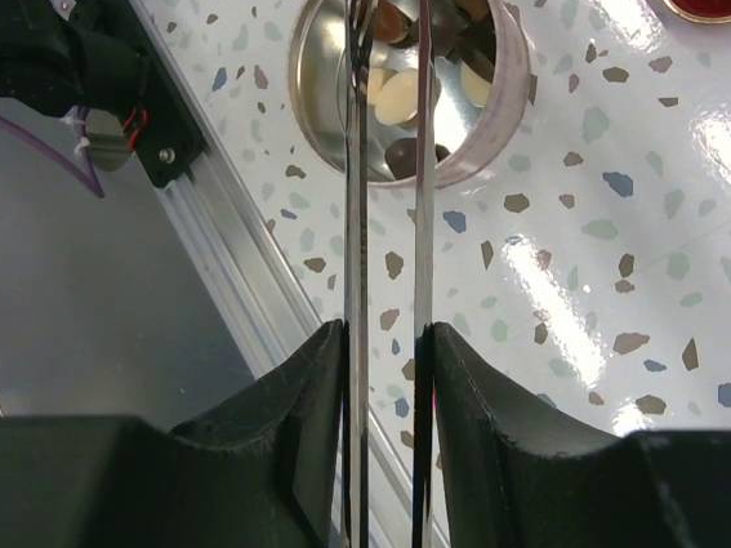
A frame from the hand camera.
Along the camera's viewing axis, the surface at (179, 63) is 44.7 cm out.
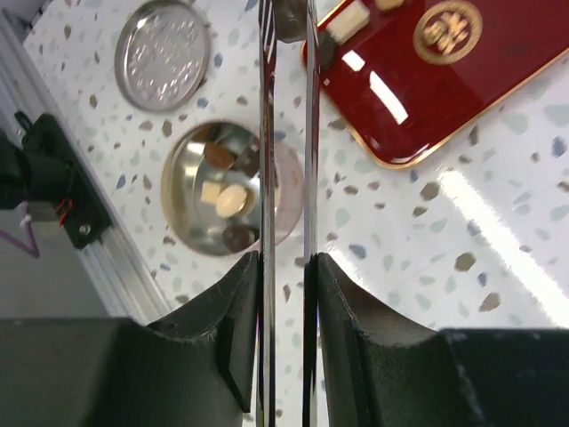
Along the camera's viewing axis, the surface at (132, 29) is 44.2 cm out.
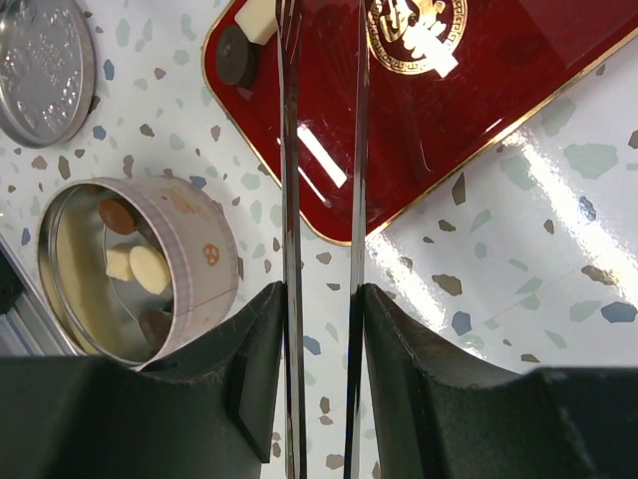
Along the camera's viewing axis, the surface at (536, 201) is 21.3 cm out.
